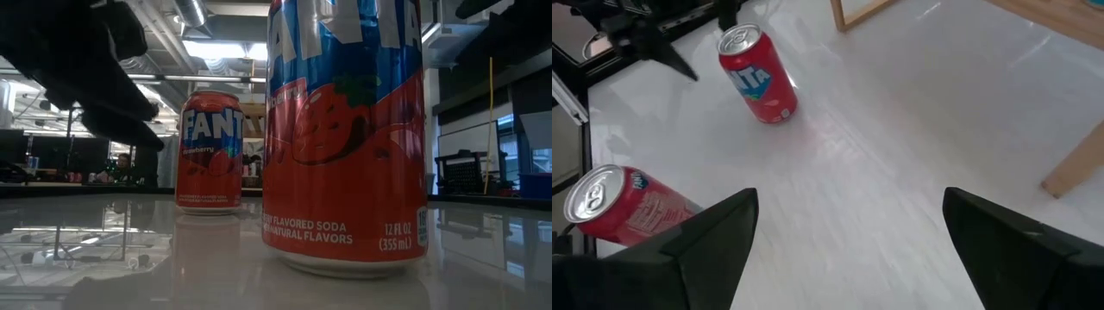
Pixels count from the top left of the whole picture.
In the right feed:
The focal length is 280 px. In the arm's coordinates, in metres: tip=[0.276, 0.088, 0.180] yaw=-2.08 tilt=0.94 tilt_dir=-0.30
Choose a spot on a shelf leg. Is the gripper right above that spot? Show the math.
Shelf leg: pixel (1069, 172)
Where the gripper would land: (895, 276)
Gap right in the image ~ 0.164 m
Gap up in the image ~ 0.076 m
Image right, in the arm's axes = (cos(yaw), sin(yaw)) = (cos(-2.08), sin(-2.08)) = (-0.487, -0.873)
Image up, in the arm's axes = (-sin(yaw), cos(yaw)) = (0.873, -0.487)
Move = gap right * image right + gap up * image up = 0.164 * (-0.487, -0.873) + 0.076 * (0.873, -0.487) = (-0.014, -0.180) m
Target = tip + move = (0.276, 0.088) + (-0.014, -0.180) = (0.262, -0.092) m
Distance to move = sqrt((-0.014)**2 + (-0.180)**2) = 0.181 m
Lined up (within 0.02 m)? 0.181 >= 0.02, so no
